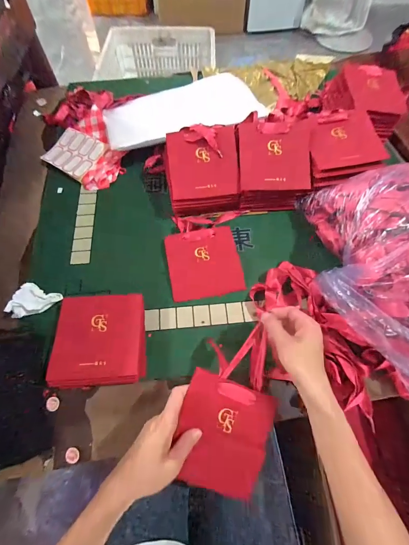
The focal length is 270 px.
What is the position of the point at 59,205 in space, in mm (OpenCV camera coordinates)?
(-324, -150, 609)

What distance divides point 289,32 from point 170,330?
232.0 centimetres

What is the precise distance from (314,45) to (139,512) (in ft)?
8.35

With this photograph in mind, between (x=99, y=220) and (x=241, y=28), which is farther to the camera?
(x=241, y=28)

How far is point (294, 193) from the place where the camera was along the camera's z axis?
55.9cm

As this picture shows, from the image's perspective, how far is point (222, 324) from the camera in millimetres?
498

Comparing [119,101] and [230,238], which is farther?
[119,101]

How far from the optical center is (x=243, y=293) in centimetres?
51.9

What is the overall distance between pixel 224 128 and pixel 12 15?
549 millimetres

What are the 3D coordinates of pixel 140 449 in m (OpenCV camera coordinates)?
(-0.075, 0.210, 0.323)

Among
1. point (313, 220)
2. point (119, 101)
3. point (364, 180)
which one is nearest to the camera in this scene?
point (364, 180)

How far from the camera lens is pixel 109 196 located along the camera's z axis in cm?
61.5

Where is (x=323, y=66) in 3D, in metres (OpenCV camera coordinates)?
(0.369, -0.639, 0.846)

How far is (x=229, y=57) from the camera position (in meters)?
2.02

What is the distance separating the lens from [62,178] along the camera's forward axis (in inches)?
25.07

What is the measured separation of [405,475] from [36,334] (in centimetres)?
87.2

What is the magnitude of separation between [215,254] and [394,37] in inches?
50.73

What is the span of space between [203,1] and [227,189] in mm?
2020

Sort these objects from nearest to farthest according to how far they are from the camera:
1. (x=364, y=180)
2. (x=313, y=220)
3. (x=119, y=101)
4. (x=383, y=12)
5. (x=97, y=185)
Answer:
(x=364, y=180) < (x=313, y=220) < (x=97, y=185) < (x=119, y=101) < (x=383, y=12)

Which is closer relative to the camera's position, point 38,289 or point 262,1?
point 38,289

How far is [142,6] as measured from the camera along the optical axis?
6.194 feet

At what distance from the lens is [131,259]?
564mm

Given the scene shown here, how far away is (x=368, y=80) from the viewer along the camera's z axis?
647 millimetres
